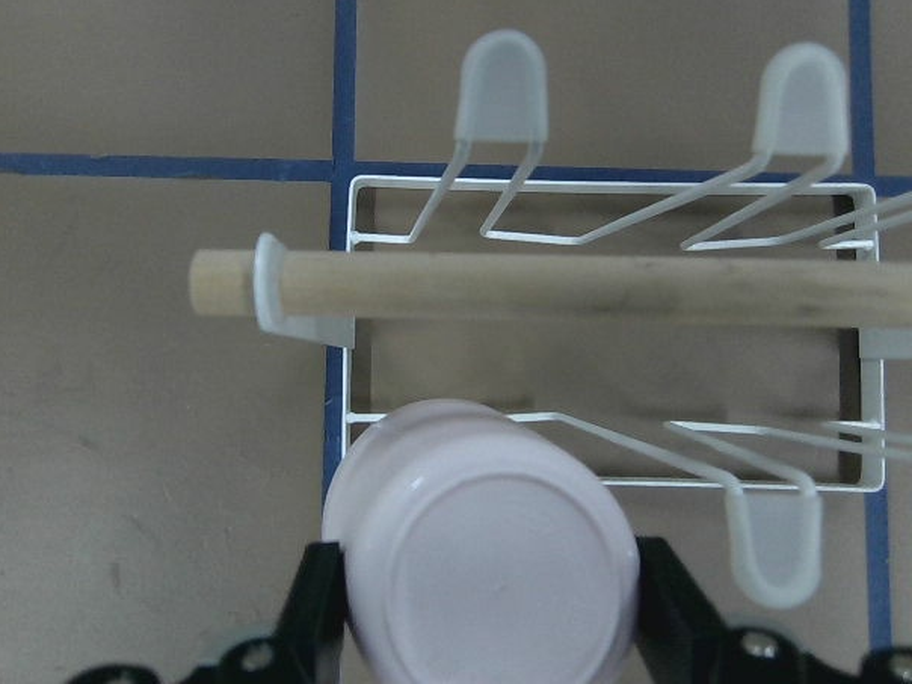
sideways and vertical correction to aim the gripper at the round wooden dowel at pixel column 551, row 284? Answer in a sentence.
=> The sideways and vertical offset from the gripper's axis to the round wooden dowel at pixel column 551, row 284 is 1.1 cm right and 6.7 cm up.
